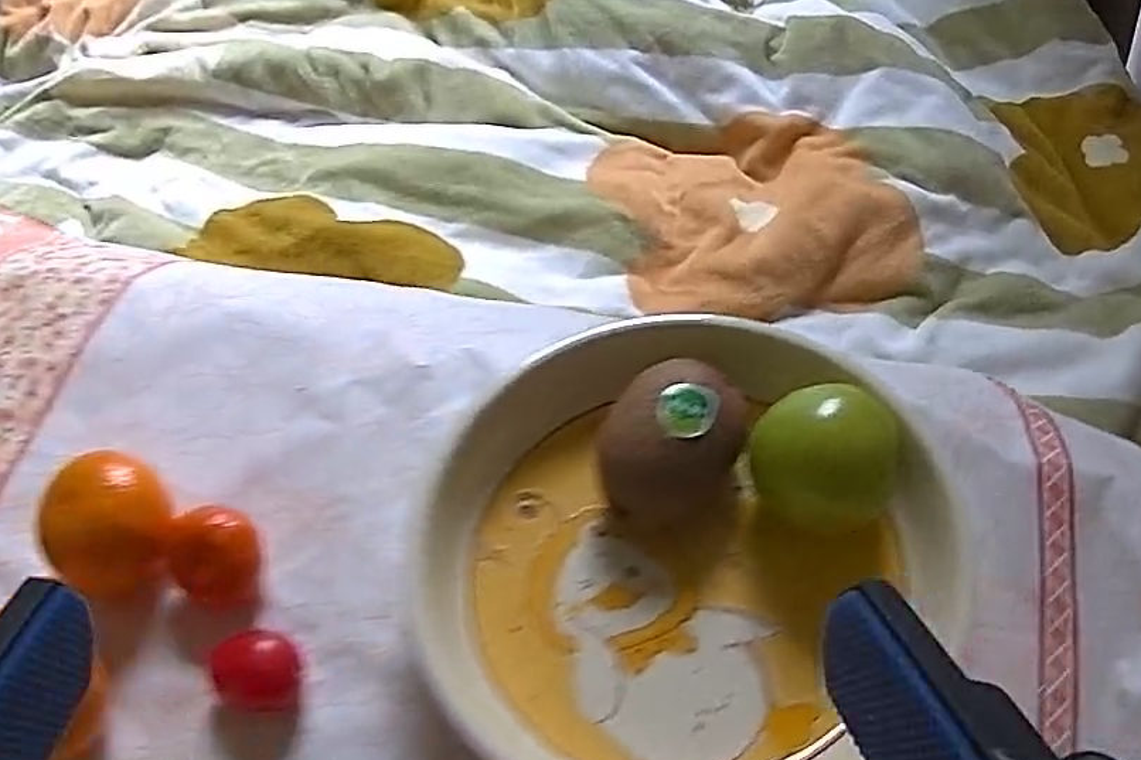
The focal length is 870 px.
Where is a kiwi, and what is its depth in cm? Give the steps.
Position in the image: (667, 446)
Opposite edges: (632, 518), (708, 366)
Size in pixels = sqrt((708 - 632)**2 + (518 - 366)**2) = 170 px
Actual size ~ 6.1 cm
Distance from the camera = focal length * actual size / size in pixels = 870 * 6.1 / 170 = 31.2 cm
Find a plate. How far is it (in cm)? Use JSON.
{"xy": [644, 682], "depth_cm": 27.2}
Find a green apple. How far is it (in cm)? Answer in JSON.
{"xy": [824, 446], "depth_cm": 27.2}
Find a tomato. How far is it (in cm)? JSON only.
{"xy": [258, 670], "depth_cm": 27.4}
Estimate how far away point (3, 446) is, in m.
0.380
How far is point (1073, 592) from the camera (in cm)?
26.3
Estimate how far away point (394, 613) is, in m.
0.306
